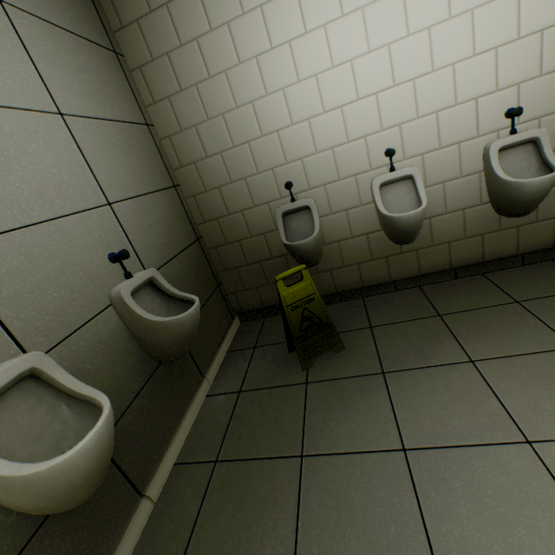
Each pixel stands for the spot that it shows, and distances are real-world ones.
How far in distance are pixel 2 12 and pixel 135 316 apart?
154cm

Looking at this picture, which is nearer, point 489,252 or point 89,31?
point 89,31

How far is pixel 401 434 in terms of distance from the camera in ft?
4.52

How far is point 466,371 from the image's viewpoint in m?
1.58

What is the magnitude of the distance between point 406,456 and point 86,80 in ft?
8.91

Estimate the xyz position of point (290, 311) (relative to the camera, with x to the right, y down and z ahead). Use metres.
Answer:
(0.09, 0.24, 1.93)

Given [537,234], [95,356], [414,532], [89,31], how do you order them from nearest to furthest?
1. [414,532]
2. [95,356]
3. [89,31]
4. [537,234]

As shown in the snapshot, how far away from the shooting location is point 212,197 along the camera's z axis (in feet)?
8.08

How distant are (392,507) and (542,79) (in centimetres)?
266

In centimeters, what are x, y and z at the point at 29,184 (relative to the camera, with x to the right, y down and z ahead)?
(-110, -42, 124)

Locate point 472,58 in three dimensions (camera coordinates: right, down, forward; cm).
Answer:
(128, -144, 183)

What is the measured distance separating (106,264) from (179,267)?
68cm

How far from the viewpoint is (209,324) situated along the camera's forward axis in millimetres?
2400

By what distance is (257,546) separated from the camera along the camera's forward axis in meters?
1.15

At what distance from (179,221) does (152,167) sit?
0.45 m

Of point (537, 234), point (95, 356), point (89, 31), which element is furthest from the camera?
point (537, 234)

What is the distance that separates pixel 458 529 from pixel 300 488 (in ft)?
2.05

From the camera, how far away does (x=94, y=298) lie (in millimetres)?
1408

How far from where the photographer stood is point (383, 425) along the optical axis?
1447 mm

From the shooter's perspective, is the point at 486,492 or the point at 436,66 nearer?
the point at 486,492

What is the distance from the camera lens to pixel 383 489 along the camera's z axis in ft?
3.91

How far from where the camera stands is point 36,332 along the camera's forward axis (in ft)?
3.70

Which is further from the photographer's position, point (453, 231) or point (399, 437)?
point (453, 231)
